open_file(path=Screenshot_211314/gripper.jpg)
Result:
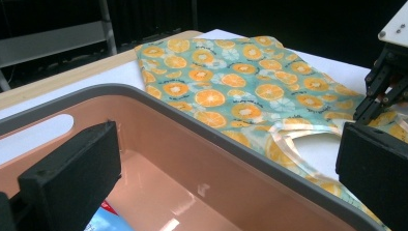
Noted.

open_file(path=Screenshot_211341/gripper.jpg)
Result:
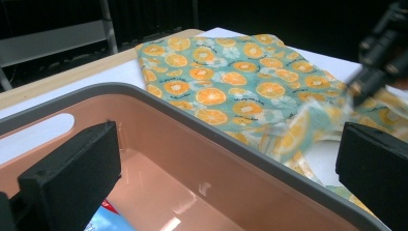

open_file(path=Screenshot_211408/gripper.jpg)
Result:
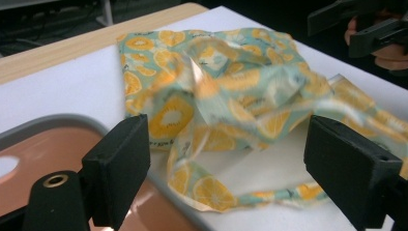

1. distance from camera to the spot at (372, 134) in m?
Estimated at 0.260 m.
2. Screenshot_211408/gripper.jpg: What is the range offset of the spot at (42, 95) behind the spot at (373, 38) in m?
The spot at (42, 95) sits 0.072 m further back.
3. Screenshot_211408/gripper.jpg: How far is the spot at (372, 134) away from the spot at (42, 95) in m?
approx 0.413 m
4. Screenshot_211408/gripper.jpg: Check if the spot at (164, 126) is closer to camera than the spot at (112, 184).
Nope
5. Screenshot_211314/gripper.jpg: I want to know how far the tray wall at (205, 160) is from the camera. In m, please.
Looks like 0.198 m.
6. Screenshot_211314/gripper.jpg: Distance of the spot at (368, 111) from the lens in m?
0.325 m, roughly.
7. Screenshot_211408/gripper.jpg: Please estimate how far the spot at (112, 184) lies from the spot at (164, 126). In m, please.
Close to 0.170 m.
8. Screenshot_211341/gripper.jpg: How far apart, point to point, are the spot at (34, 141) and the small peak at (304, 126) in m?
It's about 0.318 m.
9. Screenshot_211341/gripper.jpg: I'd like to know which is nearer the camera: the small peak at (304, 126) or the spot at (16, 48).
The small peak at (304, 126) is in front.
